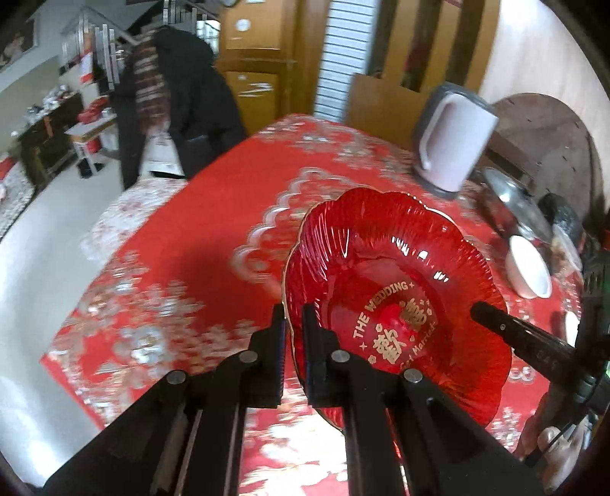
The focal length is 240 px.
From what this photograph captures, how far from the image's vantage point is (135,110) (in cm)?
54.4

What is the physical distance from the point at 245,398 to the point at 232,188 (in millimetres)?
352

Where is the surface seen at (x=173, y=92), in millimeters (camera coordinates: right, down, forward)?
(-341, -449, 492)

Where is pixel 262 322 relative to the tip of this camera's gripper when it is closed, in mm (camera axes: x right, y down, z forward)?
(-32, 42, 110)

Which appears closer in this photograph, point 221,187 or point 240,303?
point 240,303

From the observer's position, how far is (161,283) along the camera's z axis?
0.254 metres

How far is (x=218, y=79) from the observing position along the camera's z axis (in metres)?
0.513

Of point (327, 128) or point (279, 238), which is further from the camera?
point (327, 128)

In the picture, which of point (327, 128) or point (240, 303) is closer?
point (240, 303)

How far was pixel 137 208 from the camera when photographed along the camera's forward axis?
69.3 cm

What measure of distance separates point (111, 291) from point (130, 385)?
0.126 meters

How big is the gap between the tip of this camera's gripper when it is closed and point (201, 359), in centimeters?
14.2

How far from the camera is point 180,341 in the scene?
0.216m

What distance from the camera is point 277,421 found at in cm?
17.8

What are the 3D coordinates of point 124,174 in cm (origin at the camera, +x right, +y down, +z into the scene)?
(-69.0, -30.7, 74.3)

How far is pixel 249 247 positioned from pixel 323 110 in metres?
0.932

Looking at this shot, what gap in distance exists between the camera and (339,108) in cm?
90.5

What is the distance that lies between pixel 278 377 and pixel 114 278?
0.292 meters

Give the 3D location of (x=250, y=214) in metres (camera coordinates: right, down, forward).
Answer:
(-0.062, -0.052, 0.337)

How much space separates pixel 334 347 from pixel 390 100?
3.313ft

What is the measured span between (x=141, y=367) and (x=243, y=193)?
0.289 m

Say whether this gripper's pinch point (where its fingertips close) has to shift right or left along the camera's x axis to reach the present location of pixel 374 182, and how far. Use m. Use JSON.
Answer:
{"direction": "right", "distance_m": 0.158}

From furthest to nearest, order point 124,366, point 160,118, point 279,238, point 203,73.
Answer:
point 160,118, point 203,73, point 279,238, point 124,366

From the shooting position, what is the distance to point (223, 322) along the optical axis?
23.5cm

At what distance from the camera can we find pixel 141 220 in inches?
25.98

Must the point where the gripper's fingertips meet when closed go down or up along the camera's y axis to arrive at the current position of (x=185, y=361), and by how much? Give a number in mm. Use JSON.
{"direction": "down", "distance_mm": 78}

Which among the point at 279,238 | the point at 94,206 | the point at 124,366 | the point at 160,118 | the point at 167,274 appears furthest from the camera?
the point at 94,206
